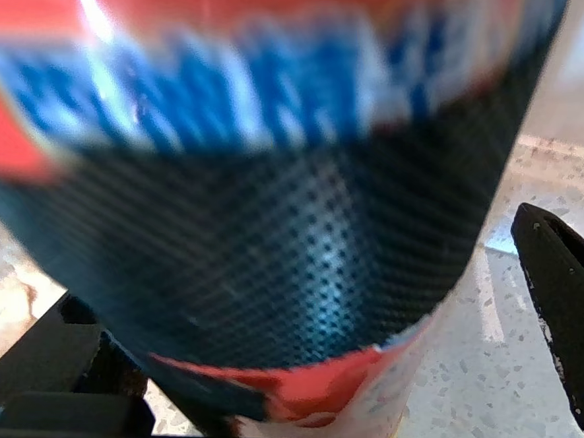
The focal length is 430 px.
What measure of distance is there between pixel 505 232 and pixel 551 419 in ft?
0.226

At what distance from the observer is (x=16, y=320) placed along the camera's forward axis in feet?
0.444

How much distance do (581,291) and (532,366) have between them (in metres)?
0.031

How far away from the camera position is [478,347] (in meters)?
0.129

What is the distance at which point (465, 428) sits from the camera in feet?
0.379

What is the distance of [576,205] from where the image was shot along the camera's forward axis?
0.145 meters

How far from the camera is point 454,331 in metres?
0.133

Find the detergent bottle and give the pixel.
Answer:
[261, 197]

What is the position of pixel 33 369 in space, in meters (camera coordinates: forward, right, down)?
(0.095, -0.056, 0.033)

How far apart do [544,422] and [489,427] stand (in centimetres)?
1.6

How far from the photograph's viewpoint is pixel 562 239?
0.410 ft

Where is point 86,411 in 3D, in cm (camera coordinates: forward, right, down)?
(8.4, -4.0, 3.7)

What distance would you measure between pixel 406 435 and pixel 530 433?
3.4cm

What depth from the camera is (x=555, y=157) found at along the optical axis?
14.2cm

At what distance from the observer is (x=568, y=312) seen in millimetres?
112
